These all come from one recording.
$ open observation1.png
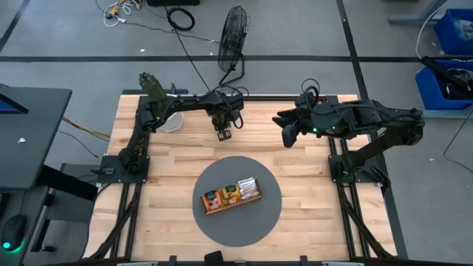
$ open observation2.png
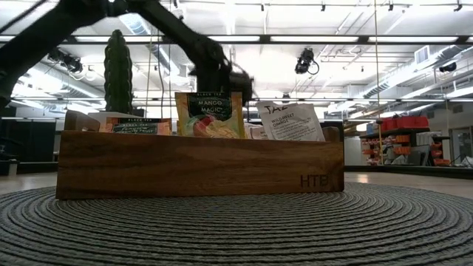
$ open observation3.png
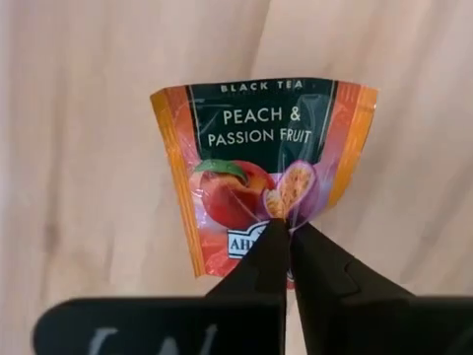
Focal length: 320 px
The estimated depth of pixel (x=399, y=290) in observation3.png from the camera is 6.0 cm.
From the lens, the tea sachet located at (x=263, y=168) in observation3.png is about 10.3 cm away.
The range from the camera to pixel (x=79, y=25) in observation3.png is 11.7 cm.
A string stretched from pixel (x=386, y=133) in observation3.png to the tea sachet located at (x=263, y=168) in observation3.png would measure 4.9 cm.
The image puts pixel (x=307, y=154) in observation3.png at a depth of 9.8 cm.
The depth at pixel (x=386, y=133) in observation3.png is 11.3 cm.
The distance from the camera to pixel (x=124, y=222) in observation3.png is 14.0 cm.
